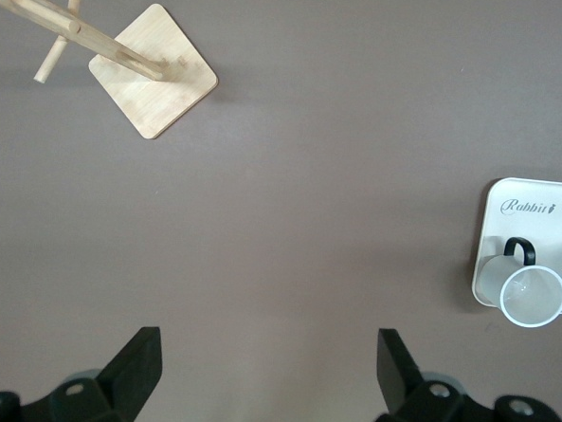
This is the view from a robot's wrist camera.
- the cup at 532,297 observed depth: 0.60 m.
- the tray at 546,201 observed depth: 0.59 m.
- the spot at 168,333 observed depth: 0.68 m.
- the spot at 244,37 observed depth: 0.60 m.
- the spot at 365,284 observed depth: 0.64 m.
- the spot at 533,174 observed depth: 0.59 m.
